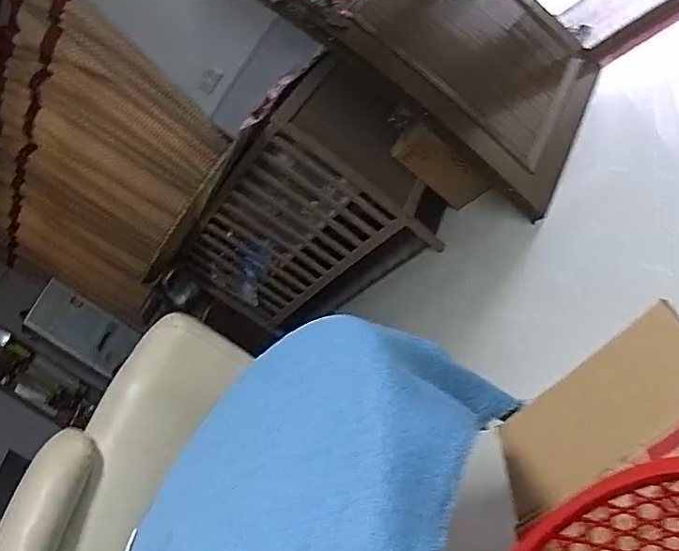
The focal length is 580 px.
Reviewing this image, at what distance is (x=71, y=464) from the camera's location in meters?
1.016

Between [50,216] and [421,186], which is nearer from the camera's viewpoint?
[421,186]

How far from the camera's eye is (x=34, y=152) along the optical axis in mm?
3670

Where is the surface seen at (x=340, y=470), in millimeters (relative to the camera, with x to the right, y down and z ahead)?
(0, 158, 451)

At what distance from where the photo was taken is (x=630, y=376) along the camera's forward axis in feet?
1.544

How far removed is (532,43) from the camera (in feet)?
6.584

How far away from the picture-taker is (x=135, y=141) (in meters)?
3.359

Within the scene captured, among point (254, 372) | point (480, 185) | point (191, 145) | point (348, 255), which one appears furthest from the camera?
point (191, 145)

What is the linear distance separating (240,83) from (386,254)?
4.002 ft

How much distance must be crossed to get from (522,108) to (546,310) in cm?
79.7

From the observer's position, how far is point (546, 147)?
1.863 m

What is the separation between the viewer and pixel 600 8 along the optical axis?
93.01 inches

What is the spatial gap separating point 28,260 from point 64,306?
582 mm

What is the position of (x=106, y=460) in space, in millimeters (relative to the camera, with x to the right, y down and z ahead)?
(-480, 350, 1061)

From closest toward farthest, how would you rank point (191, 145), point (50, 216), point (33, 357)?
point (191, 145)
point (50, 216)
point (33, 357)

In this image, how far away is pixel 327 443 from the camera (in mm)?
505

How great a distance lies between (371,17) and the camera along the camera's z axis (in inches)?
64.47

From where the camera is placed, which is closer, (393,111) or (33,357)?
(393,111)

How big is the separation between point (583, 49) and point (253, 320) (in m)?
2.125

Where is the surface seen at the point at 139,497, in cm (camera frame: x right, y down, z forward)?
(-41.3, 42.7, 105.5)

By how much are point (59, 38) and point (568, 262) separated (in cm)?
295.4

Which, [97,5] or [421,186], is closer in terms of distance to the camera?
[421,186]

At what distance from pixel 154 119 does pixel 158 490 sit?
263.6 centimetres
